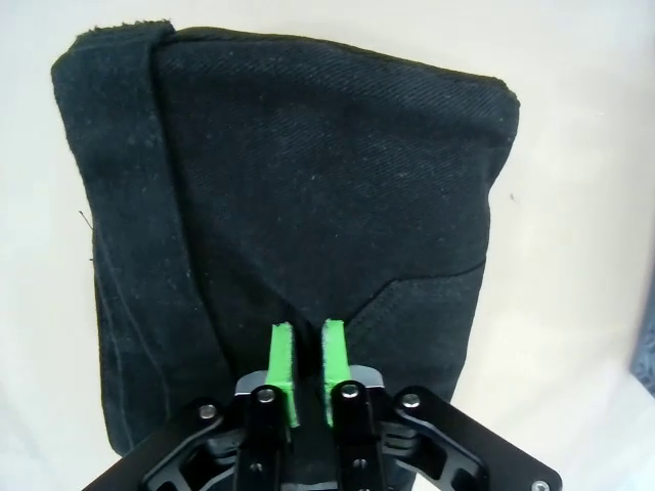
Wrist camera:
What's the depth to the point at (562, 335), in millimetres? 201 millimetres
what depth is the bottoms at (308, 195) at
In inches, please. 4.8 inches
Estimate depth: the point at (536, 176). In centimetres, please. 16.5 centimetres
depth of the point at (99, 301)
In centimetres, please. 13.8 centimetres
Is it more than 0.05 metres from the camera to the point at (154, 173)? yes
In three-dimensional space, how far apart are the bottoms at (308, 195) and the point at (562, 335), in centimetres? 18.9 centimetres
